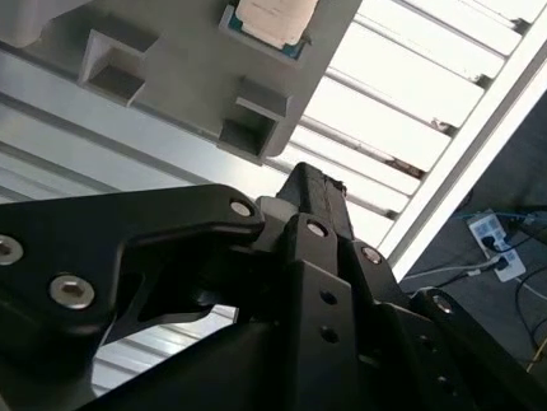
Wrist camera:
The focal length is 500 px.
The distance from the camera to the spot at pixel [263, 34] is 316 mm.
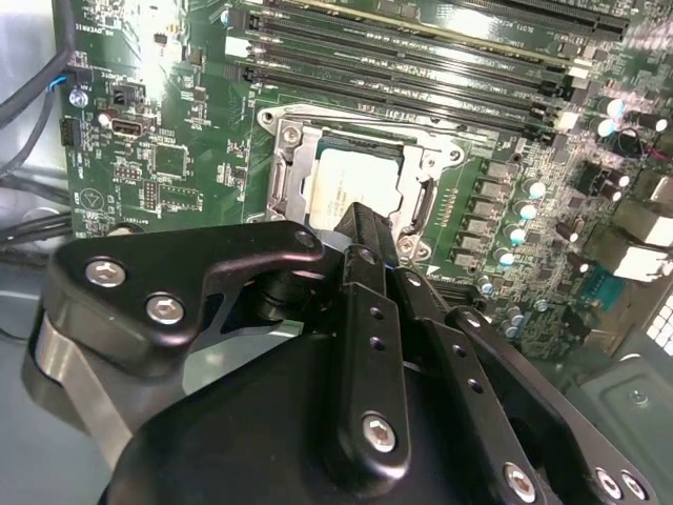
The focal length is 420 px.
The distance from the camera to the spot at pixel [340, 308] is 96 mm.
